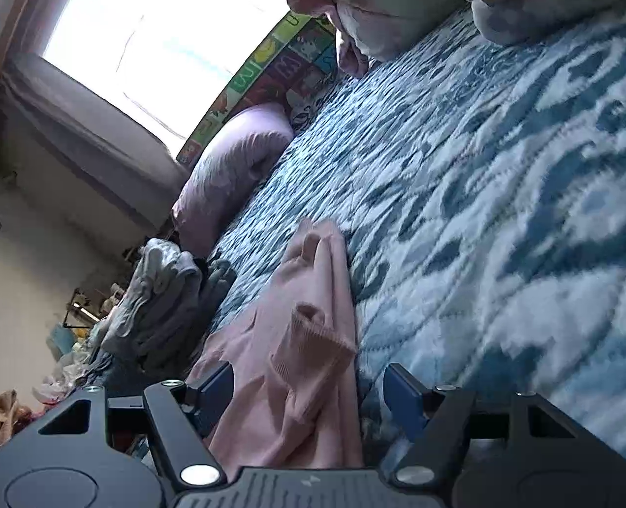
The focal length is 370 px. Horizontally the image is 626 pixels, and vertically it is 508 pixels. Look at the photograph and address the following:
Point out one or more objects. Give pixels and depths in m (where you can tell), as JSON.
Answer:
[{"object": "ribbed cuff", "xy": [312, 339], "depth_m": 0.153}, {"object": "garment", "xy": [312, 295]}]

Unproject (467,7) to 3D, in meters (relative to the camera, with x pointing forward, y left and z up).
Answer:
(0.561, -0.304, 0.496)

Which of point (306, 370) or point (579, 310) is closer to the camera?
point (579, 310)

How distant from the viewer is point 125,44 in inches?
61.73

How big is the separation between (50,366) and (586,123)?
2112mm

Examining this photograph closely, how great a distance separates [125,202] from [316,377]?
6.935 feet

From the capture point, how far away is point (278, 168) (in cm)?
122.3

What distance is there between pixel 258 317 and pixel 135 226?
2021 millimetres

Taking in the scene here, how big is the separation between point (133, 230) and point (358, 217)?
2055 millimetres

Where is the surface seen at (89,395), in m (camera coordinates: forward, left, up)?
(0.072, 0.054, -0.033)

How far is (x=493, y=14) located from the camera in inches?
10.61

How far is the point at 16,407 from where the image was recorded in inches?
40.07

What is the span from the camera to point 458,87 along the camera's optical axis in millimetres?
339

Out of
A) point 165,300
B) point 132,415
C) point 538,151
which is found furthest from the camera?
point 165,300

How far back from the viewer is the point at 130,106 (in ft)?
5.67

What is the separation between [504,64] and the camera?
0.28 meters

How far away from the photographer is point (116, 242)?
2121 mm

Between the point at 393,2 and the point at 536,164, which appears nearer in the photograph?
the point at 536,164
